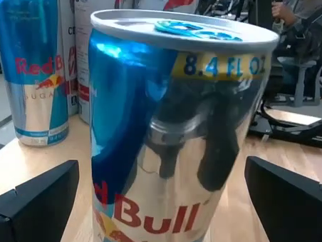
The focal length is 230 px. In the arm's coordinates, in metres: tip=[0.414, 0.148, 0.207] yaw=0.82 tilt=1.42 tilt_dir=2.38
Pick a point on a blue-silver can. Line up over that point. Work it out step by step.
Blue-silver can: at (174, 135)
Spot straight below the gripper: (157, 170)
Gap right in the image ≈ -0.003 m
Gap up in the image ≈ -0.035 m (measured in the arm's xy plane; from this camera angle, the point appears above the landing spot)
Image right, in the arm's axes = (cos(yaw), sin(yaw)) = (cos(0.82), sin(0.82)) = (0.682, 0.731)
Image up, in the arm's axes = (-sin(yaw), cos(yaw)) = (-0.731, 0.682)
Move = gap right · image right + gap up · image up = -0.003 · (0.682, 0.731) + (-0.035) · (-0.731, 0.682) = (0.024, -0.026) m
Target = tip + move = (0.414, 0.148) + (0.024, -0.026) = (0.438, 0.122) m
Length of the move = √(0.024² + (-0.026)²) = 0.035 m
Lined up already (within 0.02 m)? 0.035 ≥ 0.02, so no
